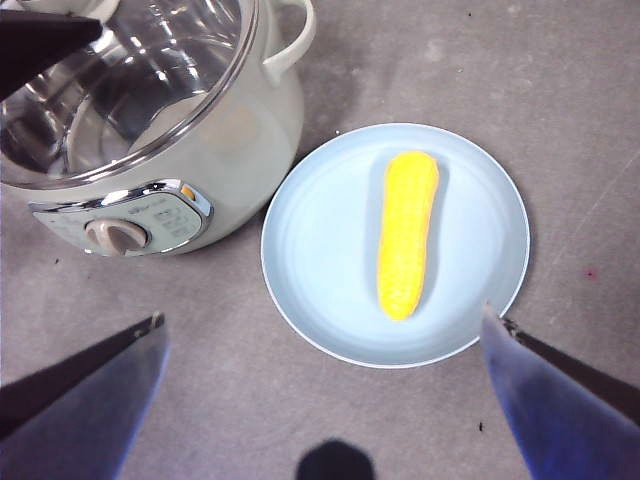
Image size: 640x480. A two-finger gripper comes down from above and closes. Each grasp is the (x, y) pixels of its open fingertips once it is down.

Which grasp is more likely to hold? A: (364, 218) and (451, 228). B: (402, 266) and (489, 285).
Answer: A

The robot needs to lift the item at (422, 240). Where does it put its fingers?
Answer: [[370, 239], [443, 242]]

